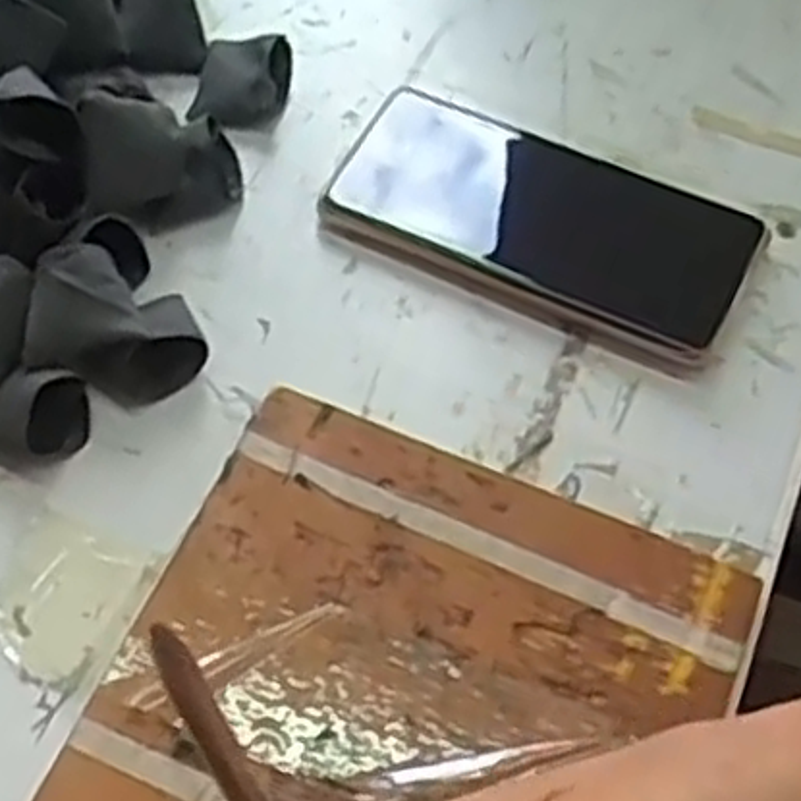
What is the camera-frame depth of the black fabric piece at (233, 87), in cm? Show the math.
Opposite edges: (198, 80), (291, 80)
True size parallel to the image plane ≈ 3.8 cm
Size in the image = 291 - 198 = 93 px
Focal length ≈ 1220 px
Depth = focal length · true size / size in the image = 1220 · 3.8 / 93 = 49.8 cm
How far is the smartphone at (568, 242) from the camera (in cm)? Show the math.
Opposite edges: (343, 157), (734, 302)
True size parallel to the image plane ≈ 16.1 cm
Size in the image = √((734 - 343)² + (302 - 157)²) = 417 px
Depth = focal length · true size / size in the image = 1220 · 16.1 / 417 = 47.1 cm
